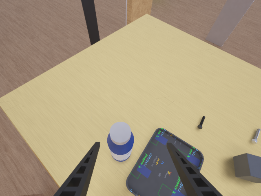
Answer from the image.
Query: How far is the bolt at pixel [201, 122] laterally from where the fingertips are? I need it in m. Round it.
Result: Right by 0.17 m
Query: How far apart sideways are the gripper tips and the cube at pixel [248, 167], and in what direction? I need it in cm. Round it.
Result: Right by 21 cm
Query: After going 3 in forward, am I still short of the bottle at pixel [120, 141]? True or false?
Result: False
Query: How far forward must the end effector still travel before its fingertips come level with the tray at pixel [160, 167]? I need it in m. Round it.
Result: 0.11 m
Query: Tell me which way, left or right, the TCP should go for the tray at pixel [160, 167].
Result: Right
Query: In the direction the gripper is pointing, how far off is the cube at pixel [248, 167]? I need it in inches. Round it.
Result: 3 in
